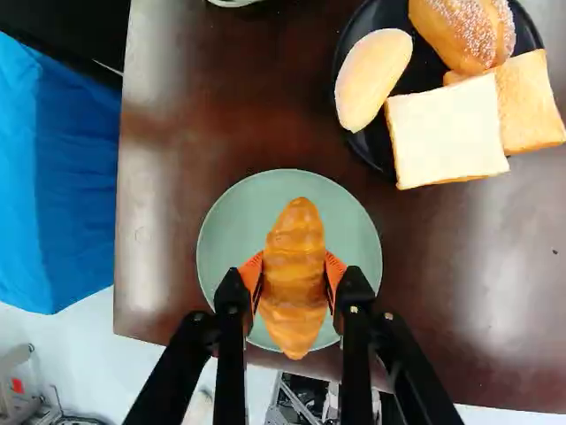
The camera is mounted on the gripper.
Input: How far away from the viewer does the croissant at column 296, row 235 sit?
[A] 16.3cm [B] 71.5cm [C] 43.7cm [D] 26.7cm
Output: [A] 16.3cm
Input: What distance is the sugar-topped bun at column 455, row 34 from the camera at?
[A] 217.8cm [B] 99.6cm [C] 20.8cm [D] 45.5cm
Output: [C] 20.8cm
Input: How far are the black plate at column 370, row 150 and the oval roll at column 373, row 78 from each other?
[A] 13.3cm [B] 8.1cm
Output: [B] 8.1cm
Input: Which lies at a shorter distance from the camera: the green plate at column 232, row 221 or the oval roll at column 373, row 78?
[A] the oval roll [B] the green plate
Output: [A] the oval roll
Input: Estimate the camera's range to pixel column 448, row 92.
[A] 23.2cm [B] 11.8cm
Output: [A] 23.2cm
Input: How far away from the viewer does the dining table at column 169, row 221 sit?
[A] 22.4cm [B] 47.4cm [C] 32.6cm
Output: [C] 32.6cm
